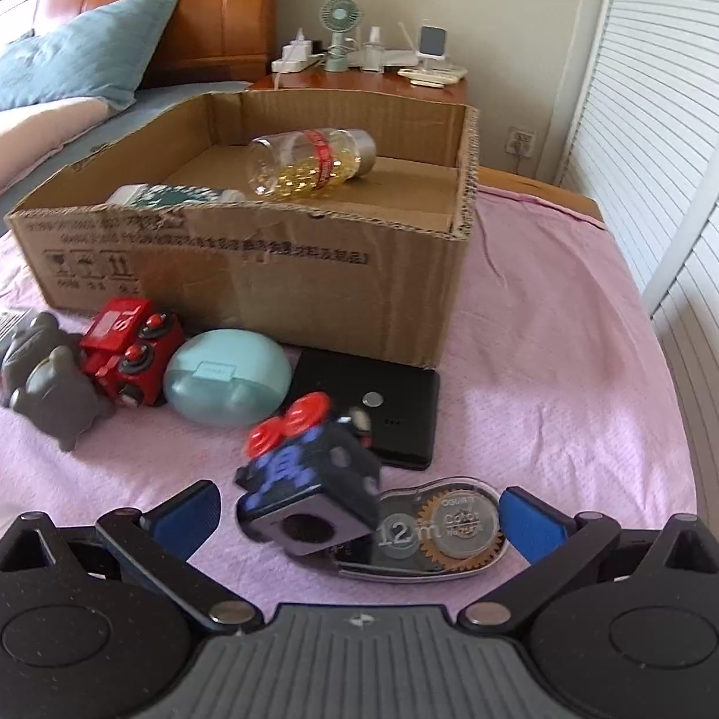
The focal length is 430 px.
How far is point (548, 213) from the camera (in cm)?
32.1
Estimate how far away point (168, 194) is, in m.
0.208
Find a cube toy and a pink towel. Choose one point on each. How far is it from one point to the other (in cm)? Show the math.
Cube toy: at (309, 480), depth ~ 12.2 cm
Pink towel: at (558, 401), depth ~ 20.5 cm
Gap in the image plane ~ 11.7 cm
Depth gap = 20.5 - 12.2 = 8.3 cm
Straight-line distance = sqrt(gap in the image plane**2 + depth gap**2) = sqrt(11.7**2 + 8.3**2) = 14.3 cm
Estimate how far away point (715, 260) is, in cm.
36.6
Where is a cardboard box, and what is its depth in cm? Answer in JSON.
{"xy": [354, 270], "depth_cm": 16.6}
